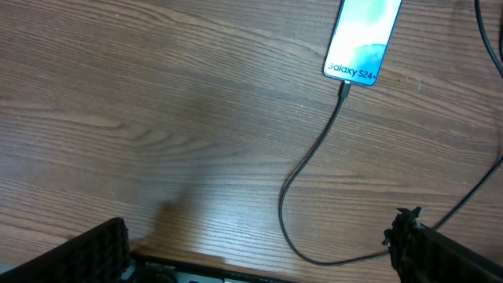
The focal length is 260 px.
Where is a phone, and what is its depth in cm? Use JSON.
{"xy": [367, 16], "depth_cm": 33.1}
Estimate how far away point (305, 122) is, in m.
0.368
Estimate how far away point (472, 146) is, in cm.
38.3
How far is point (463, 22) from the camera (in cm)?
34.4
